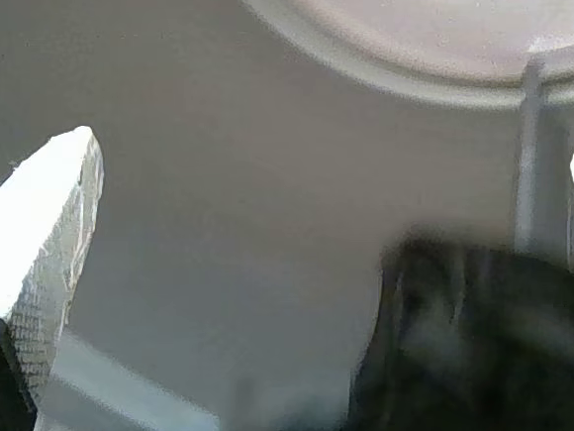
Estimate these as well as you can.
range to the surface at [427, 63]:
27 inches
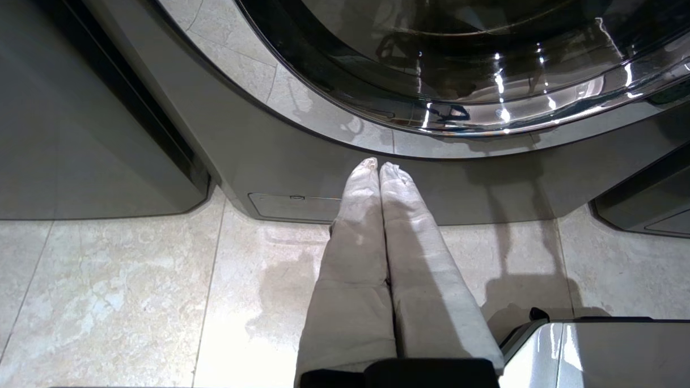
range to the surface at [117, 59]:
16 inches
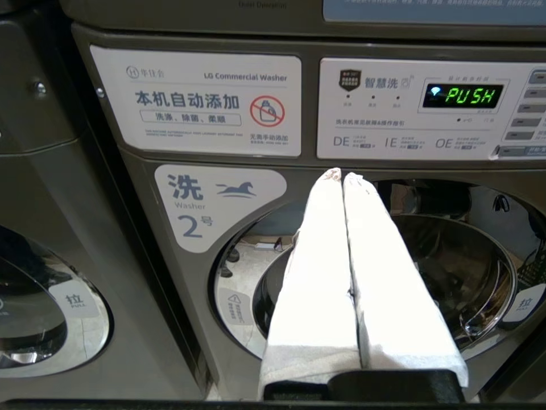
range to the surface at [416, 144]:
14 inches
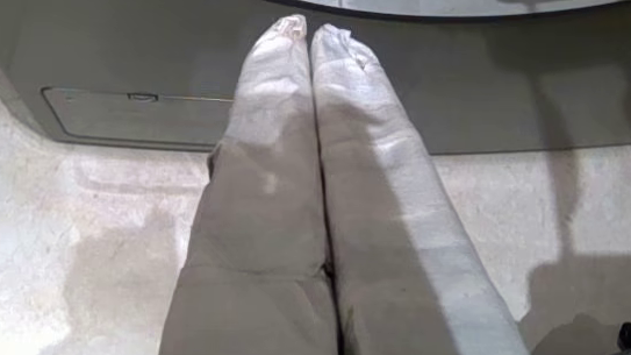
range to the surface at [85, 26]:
18 inches
